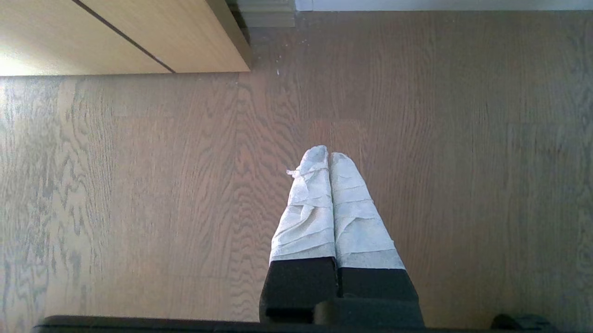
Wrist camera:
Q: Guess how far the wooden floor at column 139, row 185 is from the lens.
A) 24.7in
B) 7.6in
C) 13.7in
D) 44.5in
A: A
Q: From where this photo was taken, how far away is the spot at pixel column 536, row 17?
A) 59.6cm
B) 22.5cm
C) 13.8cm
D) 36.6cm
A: A
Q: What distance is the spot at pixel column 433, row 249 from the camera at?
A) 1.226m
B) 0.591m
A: B
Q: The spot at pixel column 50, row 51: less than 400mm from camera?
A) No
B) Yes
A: A
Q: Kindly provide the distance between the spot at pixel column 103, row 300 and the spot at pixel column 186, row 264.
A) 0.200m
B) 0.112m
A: A
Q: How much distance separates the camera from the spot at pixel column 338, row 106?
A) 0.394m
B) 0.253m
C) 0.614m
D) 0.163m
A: C
